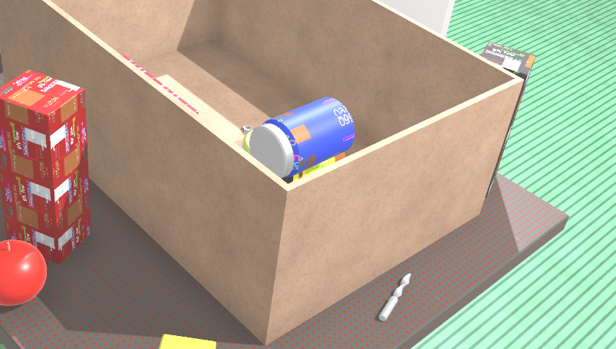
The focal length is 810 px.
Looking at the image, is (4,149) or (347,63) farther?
(347,63)

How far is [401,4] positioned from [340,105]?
4.988 feet

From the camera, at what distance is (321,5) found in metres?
1.22

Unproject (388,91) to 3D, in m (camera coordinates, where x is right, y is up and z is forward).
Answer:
(0.117, 0.121, 1.177)

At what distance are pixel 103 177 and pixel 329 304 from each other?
346 mm

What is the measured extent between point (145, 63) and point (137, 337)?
0.59 m

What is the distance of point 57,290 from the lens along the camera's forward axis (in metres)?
0.92

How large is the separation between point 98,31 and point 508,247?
70.0 cm

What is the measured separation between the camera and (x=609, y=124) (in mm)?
2593

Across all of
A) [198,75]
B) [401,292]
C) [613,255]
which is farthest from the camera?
[613,255]

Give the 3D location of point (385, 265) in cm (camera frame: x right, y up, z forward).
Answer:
(9.7, -11.4, 100.9)

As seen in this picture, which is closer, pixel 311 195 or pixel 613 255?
pixel 311 195

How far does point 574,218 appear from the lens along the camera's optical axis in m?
2.17

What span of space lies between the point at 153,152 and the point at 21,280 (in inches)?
7.95

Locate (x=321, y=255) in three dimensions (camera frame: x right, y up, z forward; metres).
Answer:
(0.015, -0.089, 0.881)

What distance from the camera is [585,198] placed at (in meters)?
2.25

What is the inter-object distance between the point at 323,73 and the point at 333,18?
0.312 ft

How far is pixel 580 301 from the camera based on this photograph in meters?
1.91

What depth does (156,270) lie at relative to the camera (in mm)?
970

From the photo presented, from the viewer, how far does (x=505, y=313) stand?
1846 mm

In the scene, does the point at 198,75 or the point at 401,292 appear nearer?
the point at 401,292

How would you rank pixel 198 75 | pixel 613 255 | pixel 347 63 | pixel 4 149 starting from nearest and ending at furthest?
pixel 4 149, pixel 347 63, pixel 198 75, pixel 613 255

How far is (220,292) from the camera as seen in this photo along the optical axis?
36.70 inches
